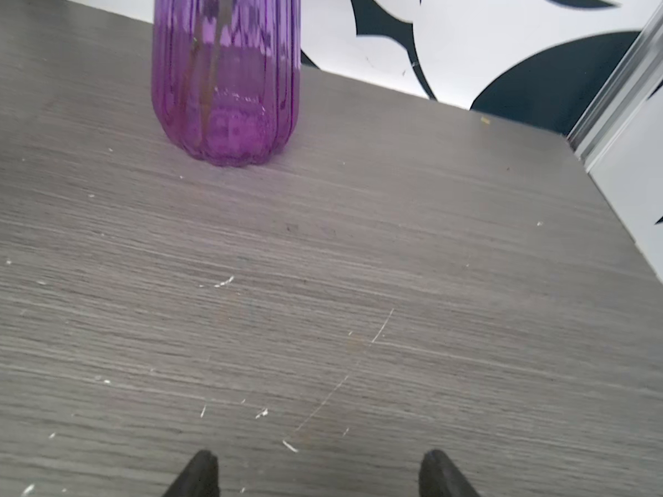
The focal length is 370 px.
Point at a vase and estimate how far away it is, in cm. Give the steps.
Position in the image: (226, 69)
Endpoints: (153, 42), (299, 42)
Size in pixels = 299 − 153 = 146 px
Physical size ≈ 9.3 cm
Distance = focal length × physical size ÷ size in pixels = 370 × 9.3 ÷ 146 = 23.6 cm
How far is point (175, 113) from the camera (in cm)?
25.5
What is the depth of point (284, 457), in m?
0.16
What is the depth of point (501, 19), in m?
0.42
